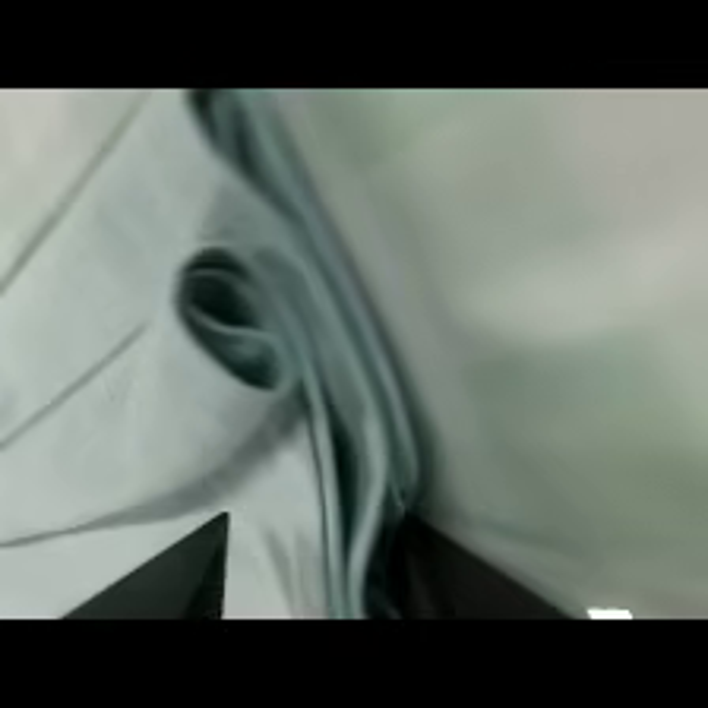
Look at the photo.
Figure out whether the spot at x=282, y=197 or the spot at x=557, y=200 is nearer the camera.
=> Going with the spot at x=557, y=200.
Camera-to-spot at x=554, y=589 range?
=> I'd say 15.1 cm.
Not the pixel distance, the real one: how far is the spot at x=295, y=257 from the spot at x=583, y=519?
=> 8.0 cm
